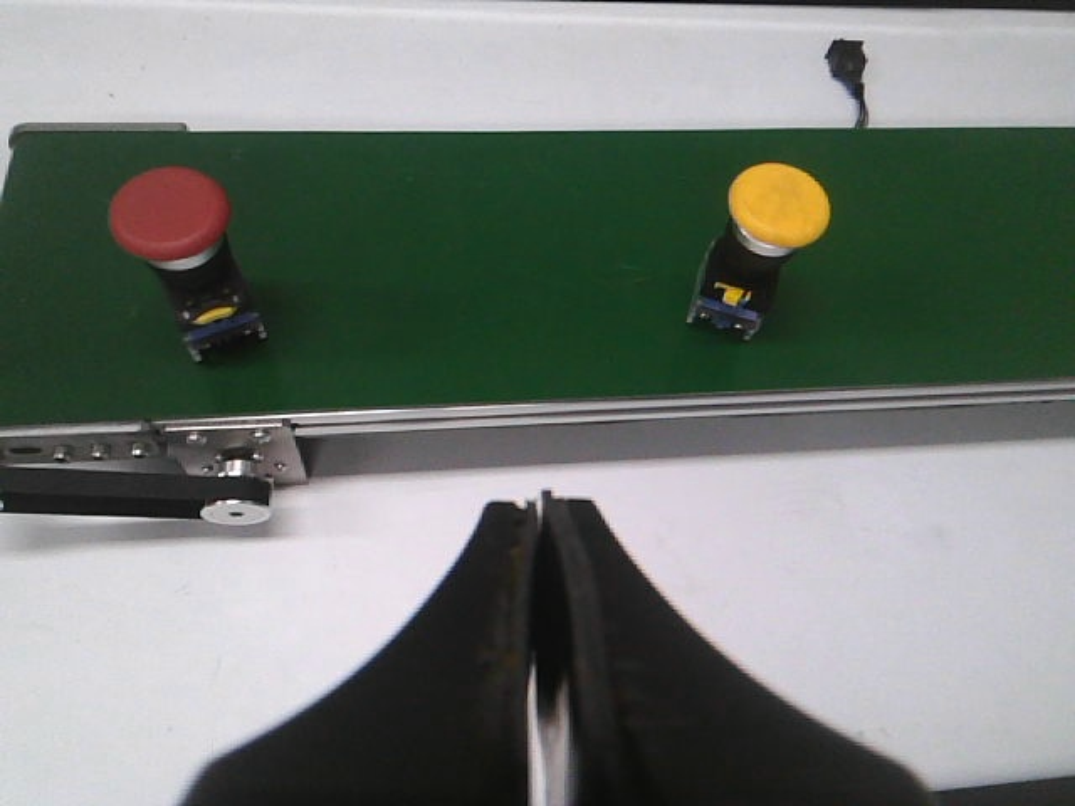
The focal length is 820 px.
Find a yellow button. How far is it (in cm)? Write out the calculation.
Location: (778, 202)
Edges: (729, 205), (828, 205)
Size in pixels = 828 - 729 = 99 px
True size: about 3.6 cm
Depth = focal length * true size / size in pixels = 820 * 3.6 / 99 = 29.8 cm
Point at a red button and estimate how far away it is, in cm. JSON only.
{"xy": [170, 214], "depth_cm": 27.8}
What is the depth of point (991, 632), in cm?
38.5
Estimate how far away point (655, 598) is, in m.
0.090
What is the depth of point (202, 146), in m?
0.386
